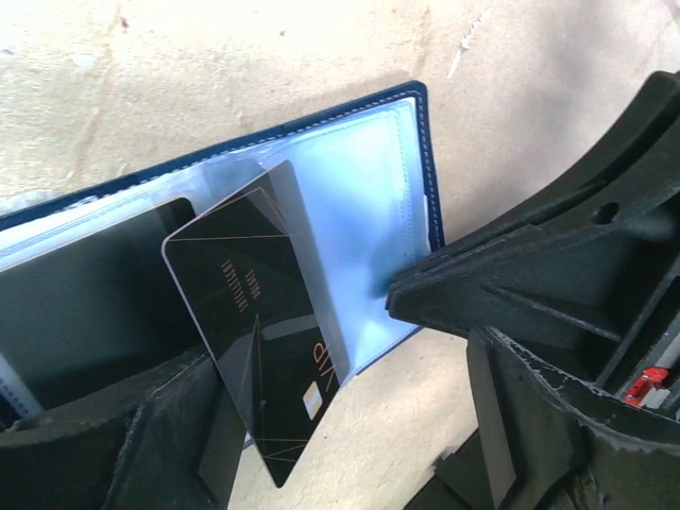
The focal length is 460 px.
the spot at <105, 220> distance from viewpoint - 12.9 cm
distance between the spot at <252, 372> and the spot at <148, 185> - 5.9 cm
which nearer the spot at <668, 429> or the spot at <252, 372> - The spot at <668, 429>
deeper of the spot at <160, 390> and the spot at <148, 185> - The spot at <148, 185>
